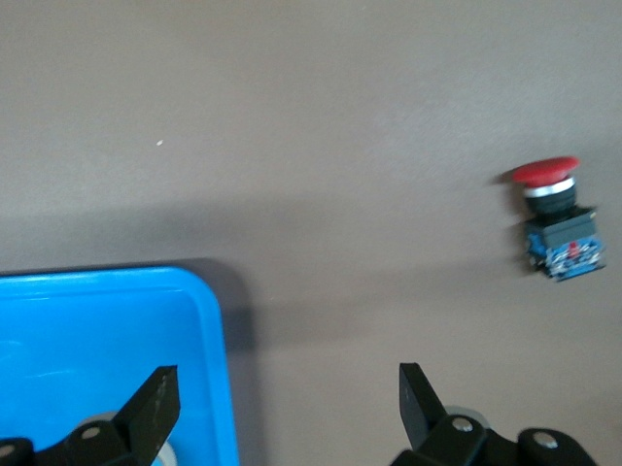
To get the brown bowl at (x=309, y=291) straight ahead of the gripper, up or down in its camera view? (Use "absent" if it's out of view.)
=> absent
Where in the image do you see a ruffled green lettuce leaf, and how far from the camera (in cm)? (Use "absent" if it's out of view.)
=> absent
